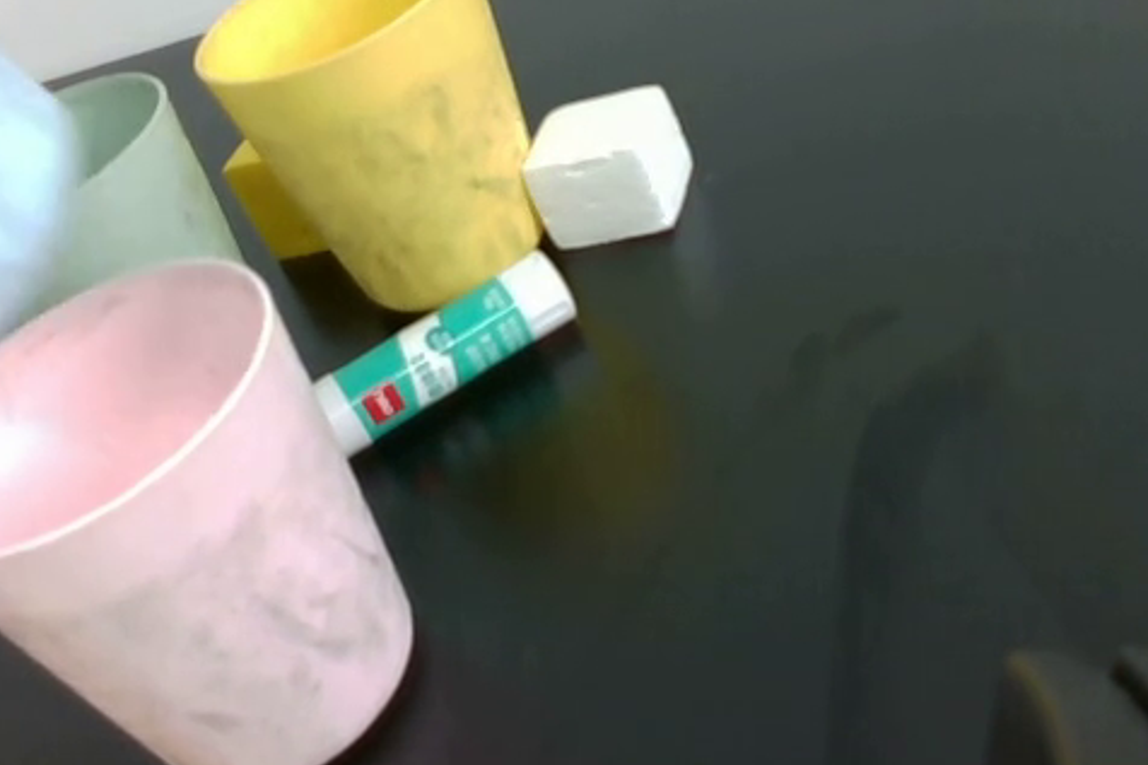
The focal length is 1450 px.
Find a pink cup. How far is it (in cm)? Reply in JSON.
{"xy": [126, 556], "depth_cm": 23.7}
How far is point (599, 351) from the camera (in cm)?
35.0
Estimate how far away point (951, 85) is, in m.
0.377
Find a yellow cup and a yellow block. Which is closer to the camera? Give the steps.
Yellow cup: at (358, 68), depth ~ 33.7 cm
Yellow block: at (249, 194), depth ~ 43.0 cm
Comparison: 33.7 < 43.0
Answer: yellow cup
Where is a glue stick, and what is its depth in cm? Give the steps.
Position in the image: (485, 326)
Edge pixels: (424, 316), (464, 383)
Size in pixels = sqrt((464 - 424)**2 + (383 - 316)**2) = 78 px
Real size ~ 1.9 cm
Depth = focal length * real size / size in pixels = 1450 * 1.9 / 78 = 35.3 cm
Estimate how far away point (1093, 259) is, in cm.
30.9
